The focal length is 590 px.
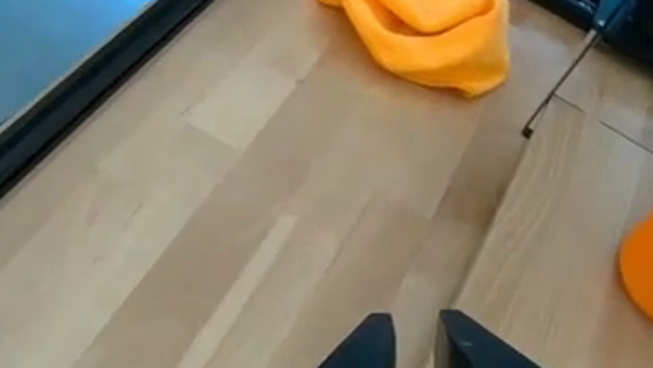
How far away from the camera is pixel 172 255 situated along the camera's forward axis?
1.269ft

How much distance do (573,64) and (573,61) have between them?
2.4 cm

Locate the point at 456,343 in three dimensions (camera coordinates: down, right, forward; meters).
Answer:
(0.024, 0.020, 0.087)

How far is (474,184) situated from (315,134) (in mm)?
135

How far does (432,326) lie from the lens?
39.4 cm

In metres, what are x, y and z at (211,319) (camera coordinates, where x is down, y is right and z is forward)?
(0.084, -0.071, 0.366)

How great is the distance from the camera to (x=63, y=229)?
0.381m

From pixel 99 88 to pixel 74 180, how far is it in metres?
0.073

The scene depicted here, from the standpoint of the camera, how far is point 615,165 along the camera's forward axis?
0.459 m

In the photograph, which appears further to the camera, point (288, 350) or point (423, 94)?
point (423, 94)

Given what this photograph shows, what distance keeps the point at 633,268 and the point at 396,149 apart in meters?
0.199

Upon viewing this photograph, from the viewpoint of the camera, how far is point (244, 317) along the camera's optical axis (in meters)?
0.372

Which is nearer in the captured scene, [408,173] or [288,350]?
[288,350]

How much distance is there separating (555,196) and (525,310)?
10.3 centimetres

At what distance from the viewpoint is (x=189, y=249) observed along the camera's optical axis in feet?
1.286

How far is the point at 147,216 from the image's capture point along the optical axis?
39.9cm

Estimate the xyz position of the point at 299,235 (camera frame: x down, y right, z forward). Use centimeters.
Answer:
(3.6, -1.9, 41.6)

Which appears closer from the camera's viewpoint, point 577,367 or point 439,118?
point 577,367

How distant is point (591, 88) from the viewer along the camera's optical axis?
0.582 m

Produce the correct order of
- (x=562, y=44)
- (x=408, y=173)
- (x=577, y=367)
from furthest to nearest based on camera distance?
1. (x=562, y=44)
2. (x=408, y=173)
3. (x=577, y=367)

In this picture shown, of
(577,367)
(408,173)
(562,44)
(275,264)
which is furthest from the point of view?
(562,44)

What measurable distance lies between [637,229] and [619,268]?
3.1 cm

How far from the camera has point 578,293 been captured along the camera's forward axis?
380 mm
